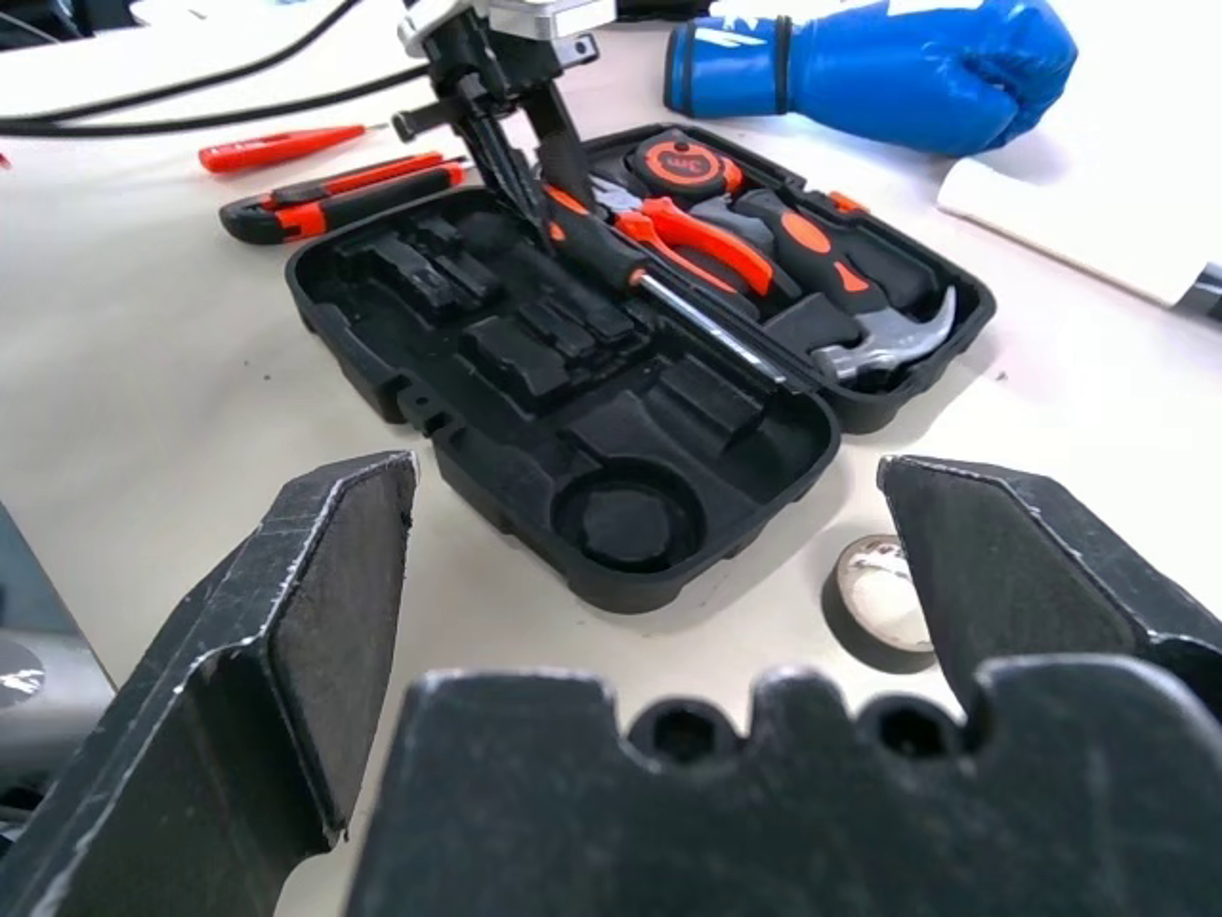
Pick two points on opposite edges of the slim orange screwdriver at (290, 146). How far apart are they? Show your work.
Physical size ≈ 10.1 cm
Endpoints: (200, 164), (365, 132)
Size in pixels = √((365 - 200)² + (164 - 132)²) = 168 px
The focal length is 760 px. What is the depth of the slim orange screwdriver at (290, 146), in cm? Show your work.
Distance = focal length × physical size / size in pixels = 760 × 10.1 / 168 = 45.7 cm
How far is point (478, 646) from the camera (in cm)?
25.2
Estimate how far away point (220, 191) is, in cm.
41.7
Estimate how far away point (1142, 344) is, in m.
0.392
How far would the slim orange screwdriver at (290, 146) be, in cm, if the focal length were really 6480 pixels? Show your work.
Distance = focal length × physical size / size in pixels = 6480 × 10.1 / 168 = 389.6 cm
